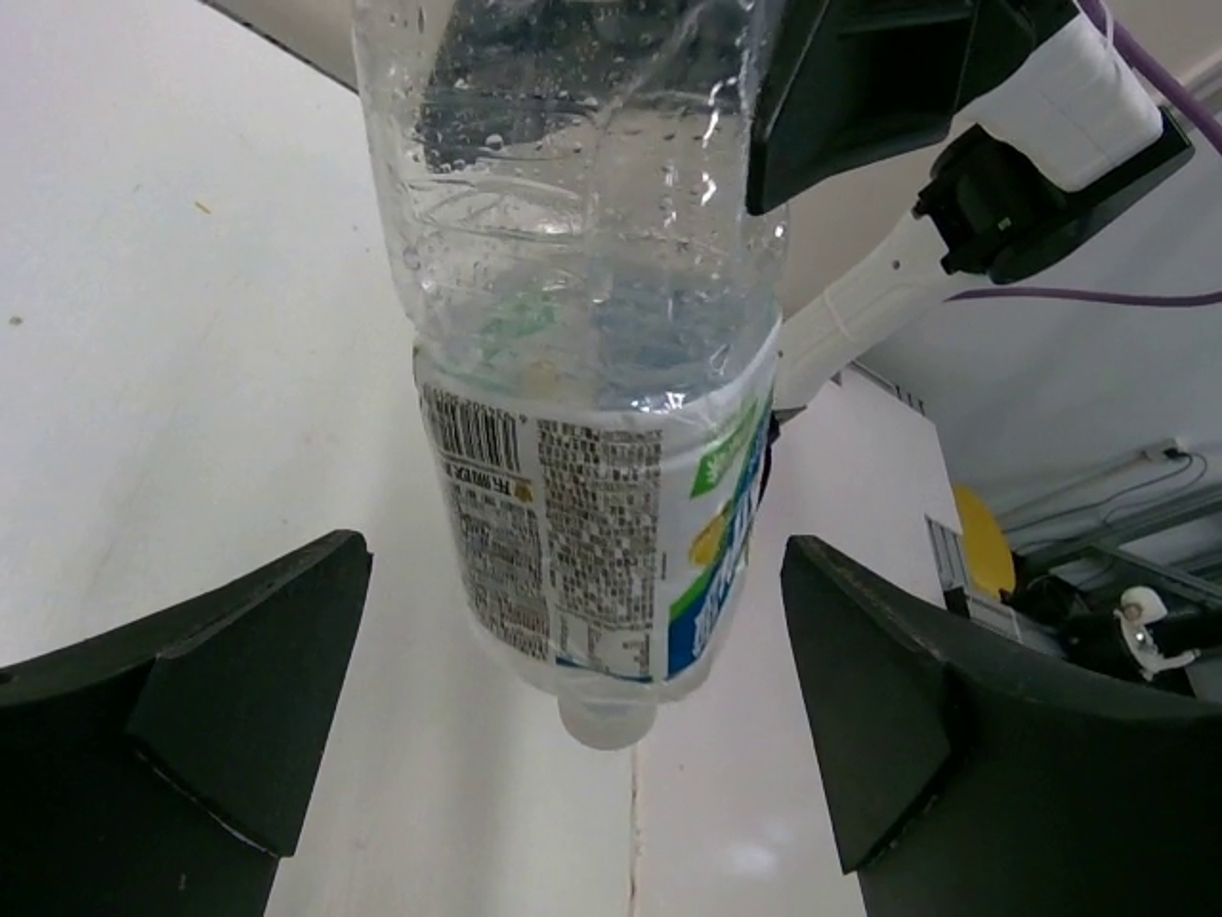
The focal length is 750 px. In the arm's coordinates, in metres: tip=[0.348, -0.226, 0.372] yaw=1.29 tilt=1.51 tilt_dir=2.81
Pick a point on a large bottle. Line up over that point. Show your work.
Large bottle: pixel (592, 530)
Going straight down, the gripper lands at: (569, 550)
Gap right in the image ≈ -0.003 m
Gap up in the image ≈ -0.002 m
Image right, in the arm's axes = (cos(yaw), sin(yaw)) = (cos(1.29), sin(1.29)) = (0.277, 0.961)
Image up, in the arm's axes = (-sin(yaw), cos(yaw)) = (-0.961, 0.277)
Move = gap right · image right + gap up · image up = -0.003 · (0.277, 0.961) + (-0.002) · (-0.961, 0.277) = (0.001, -0.003) m
Target = tip + move = (0.348, -0.226) + (0.001, -0.003) = (0.349, -0.229) m
Distance to move = √(0.001² + (-0.003)²) = 0.003 m
Lined up before the move (within 0.02 m)? 0.003 < 0.02, so yes
